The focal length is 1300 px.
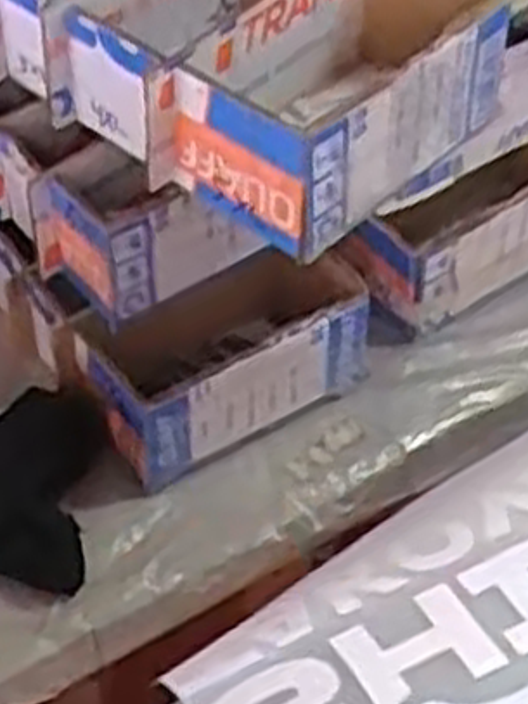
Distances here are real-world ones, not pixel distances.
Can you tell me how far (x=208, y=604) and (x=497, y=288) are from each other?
11.39 inches

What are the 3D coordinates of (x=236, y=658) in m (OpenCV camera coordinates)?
(-0.011, 0.126, 0.529)

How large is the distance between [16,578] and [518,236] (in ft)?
1.232

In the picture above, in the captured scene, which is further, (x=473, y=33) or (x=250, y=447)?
(x=250, y=447)

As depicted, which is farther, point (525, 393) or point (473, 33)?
point (525, 393)

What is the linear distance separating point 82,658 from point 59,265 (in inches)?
8.81

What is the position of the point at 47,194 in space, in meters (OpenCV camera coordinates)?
(-0.119, -0.086, 0.719)

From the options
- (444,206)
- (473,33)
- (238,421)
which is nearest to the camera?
(473,33)

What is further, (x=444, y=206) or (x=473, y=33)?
(x=444, y=206)

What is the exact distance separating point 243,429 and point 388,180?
0.173m

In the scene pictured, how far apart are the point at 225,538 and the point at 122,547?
59 millimetres

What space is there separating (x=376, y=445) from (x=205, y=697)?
11.44 inches

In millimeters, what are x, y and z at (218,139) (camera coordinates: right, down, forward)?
(-23, -103, 648)

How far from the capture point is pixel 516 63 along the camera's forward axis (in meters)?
0.802

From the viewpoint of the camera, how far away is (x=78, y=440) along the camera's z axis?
747 millimetres

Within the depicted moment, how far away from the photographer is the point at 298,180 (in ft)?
2.070

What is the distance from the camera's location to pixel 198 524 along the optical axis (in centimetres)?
73.2

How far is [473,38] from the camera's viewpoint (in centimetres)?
67.3

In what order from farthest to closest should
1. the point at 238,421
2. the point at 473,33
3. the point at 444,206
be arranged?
the point at 444,206, the point at 238,421, the point at 473,33

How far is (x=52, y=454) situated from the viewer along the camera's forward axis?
0.739m

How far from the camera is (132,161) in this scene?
736 mm

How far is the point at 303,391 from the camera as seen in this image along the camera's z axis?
77.9 cm

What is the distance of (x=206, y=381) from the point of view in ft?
2.328
